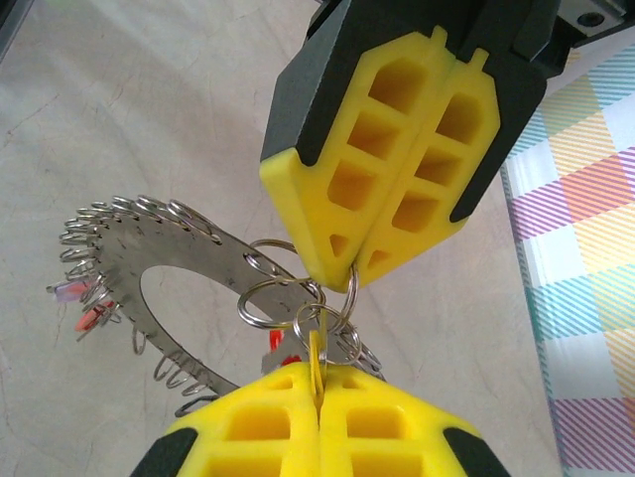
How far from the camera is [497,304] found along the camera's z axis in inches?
22.34

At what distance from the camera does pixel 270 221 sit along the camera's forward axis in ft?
1.29

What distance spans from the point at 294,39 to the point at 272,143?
48.2 centimetres

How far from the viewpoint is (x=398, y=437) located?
70mm

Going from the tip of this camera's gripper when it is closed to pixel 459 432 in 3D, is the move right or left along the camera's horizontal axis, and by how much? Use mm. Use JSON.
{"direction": "right", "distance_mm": 22}

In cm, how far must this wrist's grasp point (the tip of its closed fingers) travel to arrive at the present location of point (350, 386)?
1.4

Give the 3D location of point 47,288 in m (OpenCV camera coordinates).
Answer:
(-0.183, 0.034, 0.266)

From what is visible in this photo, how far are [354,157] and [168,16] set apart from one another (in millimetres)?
426

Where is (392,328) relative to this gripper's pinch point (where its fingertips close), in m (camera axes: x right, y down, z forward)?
(0.087, 0.064, 0.342)

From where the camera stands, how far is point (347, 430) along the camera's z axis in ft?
0.22

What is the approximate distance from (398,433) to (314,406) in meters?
0.02

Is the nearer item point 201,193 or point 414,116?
point 414,116

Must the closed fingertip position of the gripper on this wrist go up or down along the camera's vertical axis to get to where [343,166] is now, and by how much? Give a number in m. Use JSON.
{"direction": "up", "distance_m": 0.052}

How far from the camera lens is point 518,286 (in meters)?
0.62

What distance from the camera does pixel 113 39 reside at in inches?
14.45

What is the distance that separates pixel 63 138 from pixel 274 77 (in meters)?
0.25

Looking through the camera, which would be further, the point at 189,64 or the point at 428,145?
the point at 189,64

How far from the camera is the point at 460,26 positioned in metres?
0.08

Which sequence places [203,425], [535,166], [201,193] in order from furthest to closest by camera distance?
[535,166] > [201,193] > [203,425]

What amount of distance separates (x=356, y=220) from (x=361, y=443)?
5.1cm

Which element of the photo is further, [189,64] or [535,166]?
[535,166]

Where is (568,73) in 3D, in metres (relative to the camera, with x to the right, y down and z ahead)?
(0.466, -0.304, 0.704)

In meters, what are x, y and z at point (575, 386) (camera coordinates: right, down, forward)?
(0.381, 0.211, 0.558)

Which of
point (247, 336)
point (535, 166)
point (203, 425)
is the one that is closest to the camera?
point (203, 425)

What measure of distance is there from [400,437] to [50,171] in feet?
1.07

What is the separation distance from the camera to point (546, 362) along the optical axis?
601 mm

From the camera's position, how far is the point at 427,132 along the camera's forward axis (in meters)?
0.09
